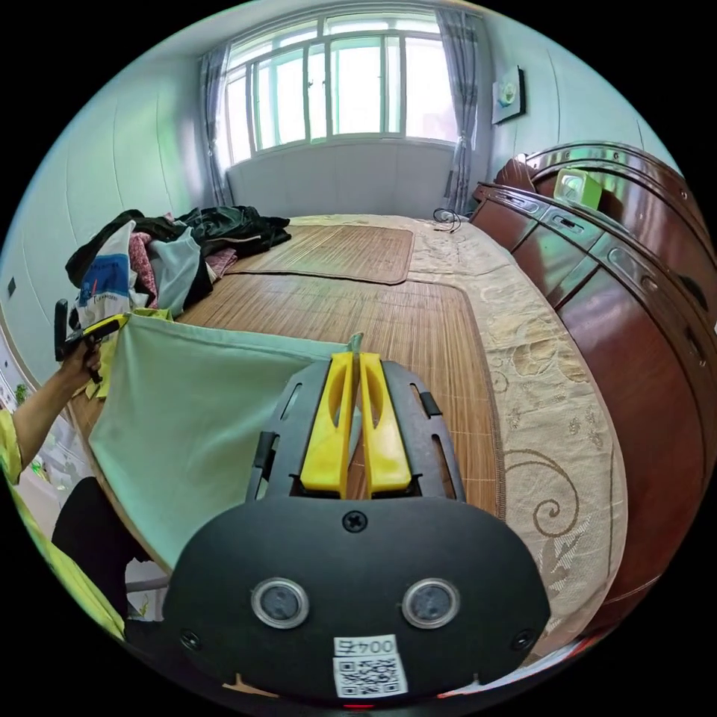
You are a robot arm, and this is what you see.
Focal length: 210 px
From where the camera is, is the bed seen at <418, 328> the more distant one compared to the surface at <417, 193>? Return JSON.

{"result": false}

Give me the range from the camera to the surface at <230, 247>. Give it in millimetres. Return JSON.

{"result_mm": 745}

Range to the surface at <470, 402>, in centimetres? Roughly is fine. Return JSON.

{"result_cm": 33}

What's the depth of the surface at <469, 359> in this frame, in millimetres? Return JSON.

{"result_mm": 398}

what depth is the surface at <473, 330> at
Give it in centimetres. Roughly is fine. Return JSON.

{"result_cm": 45}

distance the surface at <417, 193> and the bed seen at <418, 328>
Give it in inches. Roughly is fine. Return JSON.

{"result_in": 73}

